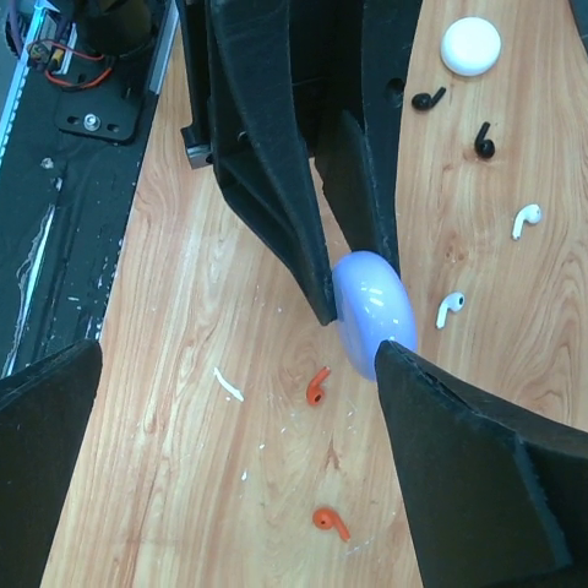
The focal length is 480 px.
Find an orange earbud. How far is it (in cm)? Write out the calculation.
Location: (325, 517)
Opposite edges: (314, 512), (348, 530)
Size in the image = √((348 − 314)² + (530 − 512)²) = 38 px
Actual size ≈ 3.1 cm
Distance = focal length × actual size ÷ size in the image = 480 × 3.1 ÷ 38 = 39.2 cm
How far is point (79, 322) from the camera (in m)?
0.389
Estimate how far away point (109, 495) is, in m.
0.371
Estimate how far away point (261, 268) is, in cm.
39.5
